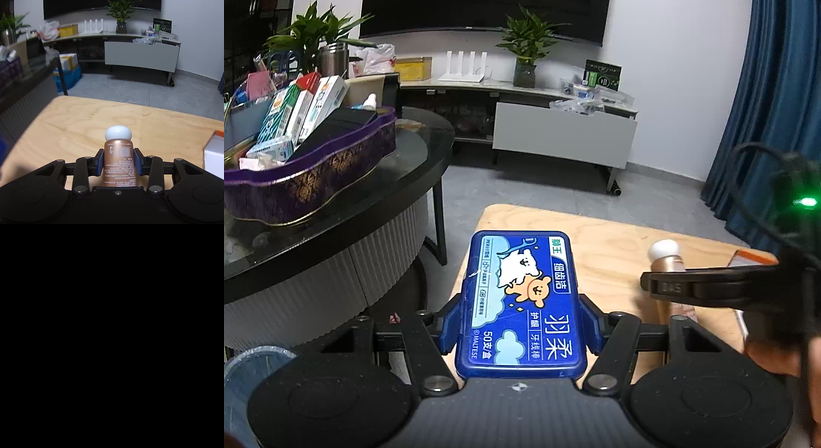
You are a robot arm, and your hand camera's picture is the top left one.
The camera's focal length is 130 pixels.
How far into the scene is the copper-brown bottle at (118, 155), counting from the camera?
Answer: 112 millimetres.
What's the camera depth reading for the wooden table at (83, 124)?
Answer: 225 millimetres.
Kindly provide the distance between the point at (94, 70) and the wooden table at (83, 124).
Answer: 1234 millimetres.
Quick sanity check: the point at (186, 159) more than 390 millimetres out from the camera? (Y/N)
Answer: N.
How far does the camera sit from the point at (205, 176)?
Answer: 52 millimetres.
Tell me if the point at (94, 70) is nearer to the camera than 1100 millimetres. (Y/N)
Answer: N.
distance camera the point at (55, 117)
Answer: 241 millimetres.
